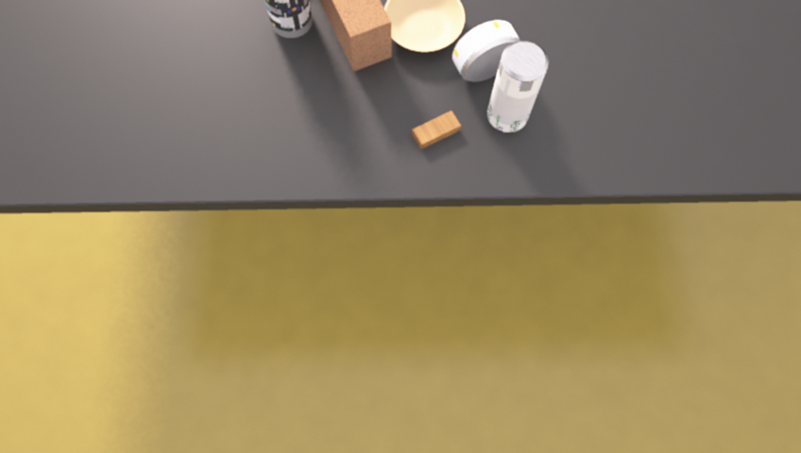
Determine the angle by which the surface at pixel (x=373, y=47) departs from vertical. 0°
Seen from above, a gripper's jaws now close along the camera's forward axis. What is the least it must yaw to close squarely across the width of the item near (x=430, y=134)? 28°
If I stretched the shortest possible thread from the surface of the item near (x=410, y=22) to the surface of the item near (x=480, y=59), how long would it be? 22 mm
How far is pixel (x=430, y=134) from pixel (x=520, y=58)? 158 mm
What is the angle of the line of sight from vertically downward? 19°
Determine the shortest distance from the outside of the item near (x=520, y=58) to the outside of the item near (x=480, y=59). 31 mm
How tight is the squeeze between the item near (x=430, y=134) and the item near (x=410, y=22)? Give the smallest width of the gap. 86 mm
